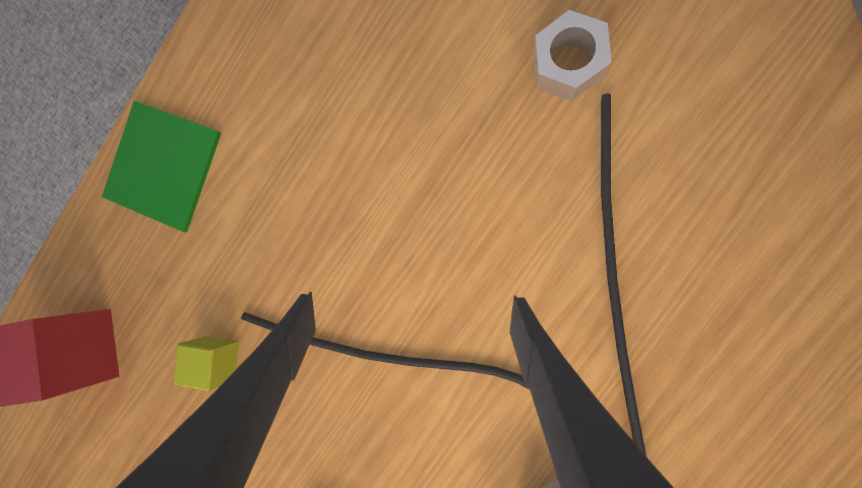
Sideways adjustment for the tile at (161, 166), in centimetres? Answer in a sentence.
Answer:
For the fingers to line up with the tile at (161, 166), the hand should shift 18.7cm to the left.
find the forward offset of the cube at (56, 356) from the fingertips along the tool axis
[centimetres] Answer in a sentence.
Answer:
Moving straight along its axis, the tool tip reaches the level of the cube at (56, 356) after 8.4cm.
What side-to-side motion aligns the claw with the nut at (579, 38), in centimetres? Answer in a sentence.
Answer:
Seen from the wrist camera, the nut at (579, 38) is offset from the fingertips by 9.3cm to the right.
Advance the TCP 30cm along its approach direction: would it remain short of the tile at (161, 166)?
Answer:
No.
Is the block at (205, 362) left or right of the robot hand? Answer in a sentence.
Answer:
Aligning the TCP with the block at (205, 362) requires a shift to the left.
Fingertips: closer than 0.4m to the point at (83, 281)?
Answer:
Yes.
